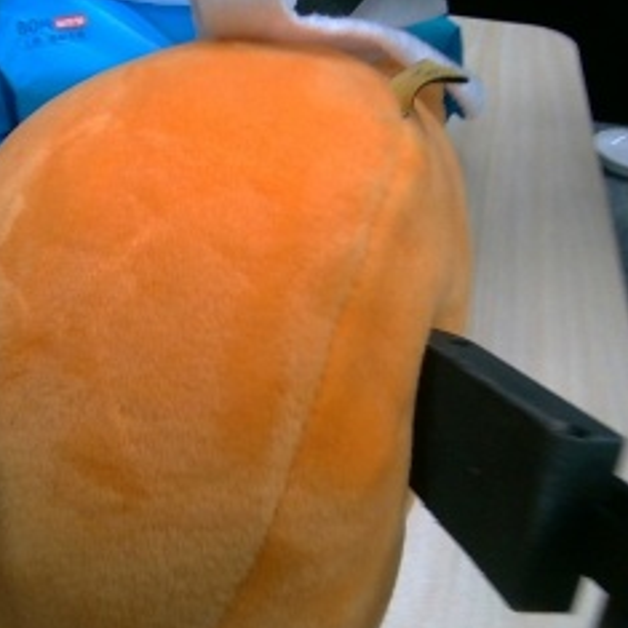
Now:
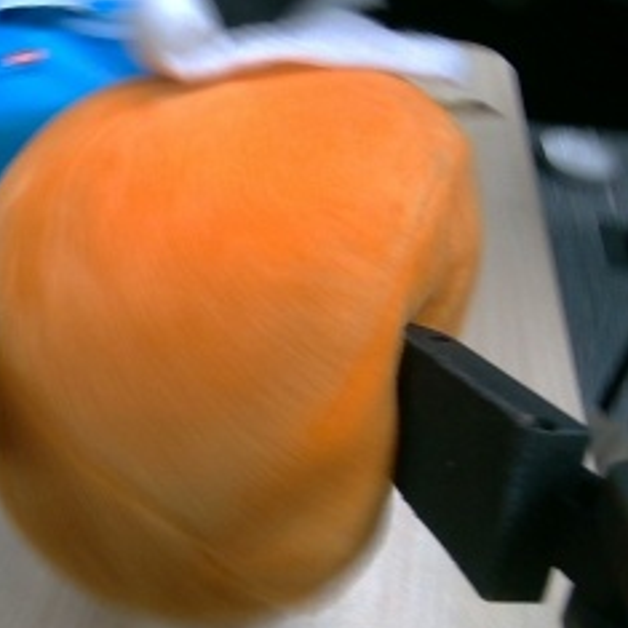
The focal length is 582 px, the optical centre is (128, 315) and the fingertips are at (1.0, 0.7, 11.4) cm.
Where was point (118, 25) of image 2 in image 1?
out of view
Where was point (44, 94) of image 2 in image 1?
[86, 60]
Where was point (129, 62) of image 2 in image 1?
[175, 32]
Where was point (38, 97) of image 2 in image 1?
[80, 63]
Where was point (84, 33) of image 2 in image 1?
out of view
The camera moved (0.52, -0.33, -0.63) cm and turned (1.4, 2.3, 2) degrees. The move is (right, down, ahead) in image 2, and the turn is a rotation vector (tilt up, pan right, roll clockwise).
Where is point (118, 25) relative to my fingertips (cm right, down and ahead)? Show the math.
In image 1: out of view, so can't triangulate
Depth ~ 23.4 cm
Right of the camera = (x - centre x) * depth / focal length = (118 - 128) * 23.4 / 582 = -0.4 cm
Down from the camera = (y - centre y) * depth / focal length = (25 - 315) * 23.4 / 582 = -11.7 cm
From the fingertips = (right, down, depth) - fingertips = (-0.4, -11.7, 23.4) - (1.0, 0.7, 11.4) = (-1.4, -12.4, 12.0) cm
If I closed now, would that point be between the fingertips? no
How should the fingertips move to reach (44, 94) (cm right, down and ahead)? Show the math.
In image 1: (86, 60)
Lens distortion: small
Corrected for the turn = (86, 60) rotated by (-1.4, -2.3, -2) degrees = (54, 78)
Shift in y = 78 - 94 = -16 px
Pixels from centre = 78 - 315 = -237 px
Depth = (focal length * move down - pixels from centre * move ahead) / shift = (582 * (-0.33) - (-237) * (-0.63)) / (-16) = (-192.06 - 149.31) / (-16) = -341.37 / (-16) = 21.3 cm
Right of the camera = (x - centre x) * depth / focal length = (44 - 128) * 21.3 / 582 = -3.1 cm
Down from the camera = (y - centre y) * depth / focal length = (94 - 315) * 21.3 / 582 = -8.1 cm
From the fingertips = (right, down, depth) - fingertips = (-3.1, -8.1, 21.3) - (1.0, 0.7, 11.4) = (-4.1, -8.8, 9.9) cm
If I closed now, would that point be between the fingertips? no
